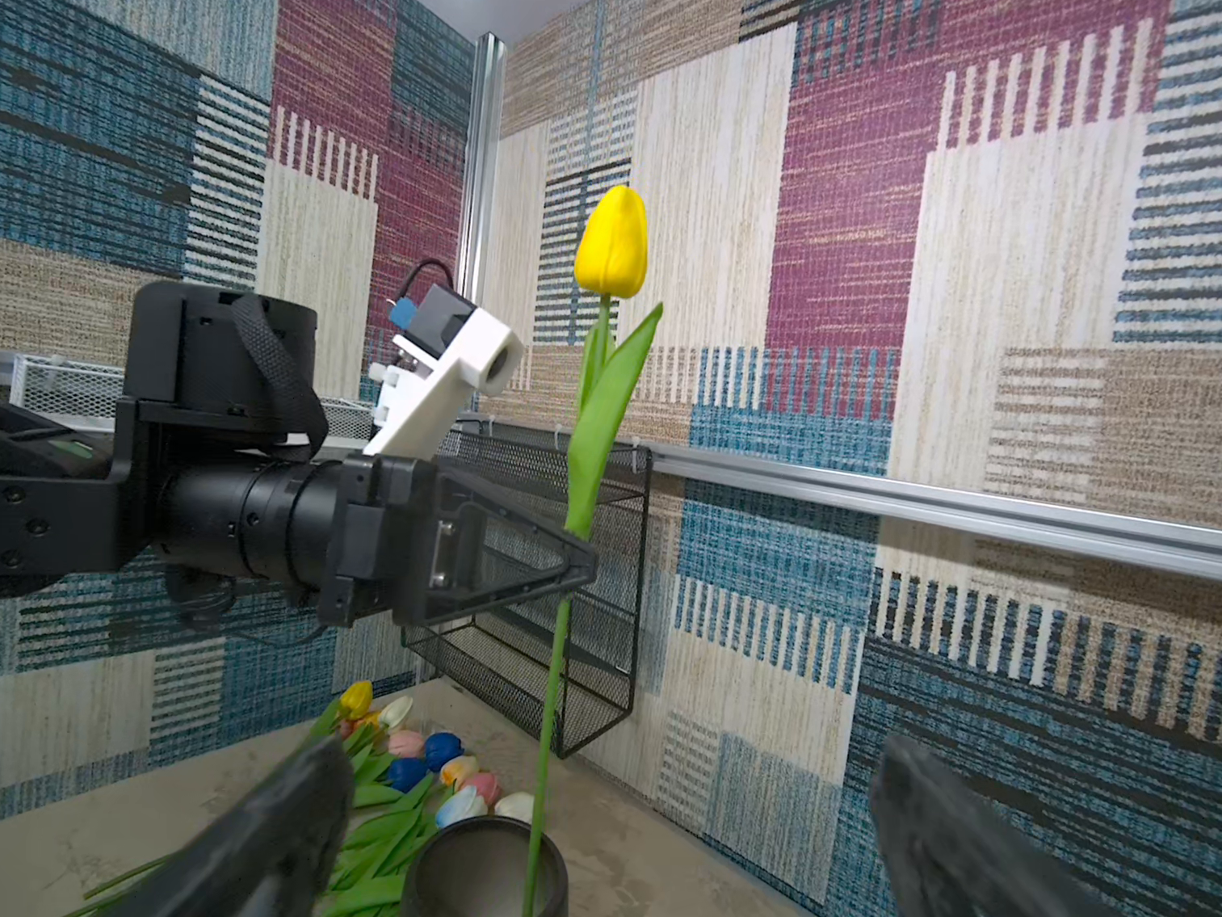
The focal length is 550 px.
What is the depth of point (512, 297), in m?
0.83
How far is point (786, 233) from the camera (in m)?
0.56
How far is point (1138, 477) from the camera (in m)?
0.40
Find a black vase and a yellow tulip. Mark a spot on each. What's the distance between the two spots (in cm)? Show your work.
Black vase: at (460, 906), depth ≈ 26.0 cm
Yellow tulip: at (611, 254), depth ≈ 24.0 cm
Difference across the image ≈ 29.3 cm
Depth difference = 26.0 - 24.0 = 2.0 cm
Straight-line distance = √(difference across the image² + depth difference²) = √(29.3² + 2.0²) = 29.4 cm
